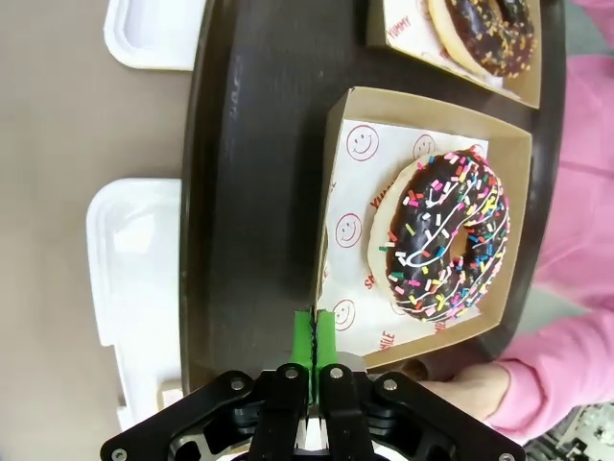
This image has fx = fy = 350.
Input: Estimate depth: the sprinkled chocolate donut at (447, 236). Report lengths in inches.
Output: Roughly 6.3 in from the viewpoint.
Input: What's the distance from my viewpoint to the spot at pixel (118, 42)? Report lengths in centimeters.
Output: Estimated at 24.9 cm.
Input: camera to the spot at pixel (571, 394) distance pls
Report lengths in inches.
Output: Approximately 9.5 in.
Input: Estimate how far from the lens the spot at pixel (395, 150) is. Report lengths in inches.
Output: 6.6 in or so.
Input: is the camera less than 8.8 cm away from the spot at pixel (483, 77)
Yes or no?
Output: No
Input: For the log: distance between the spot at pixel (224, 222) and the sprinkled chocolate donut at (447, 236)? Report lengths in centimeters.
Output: 11.0 cm or so.
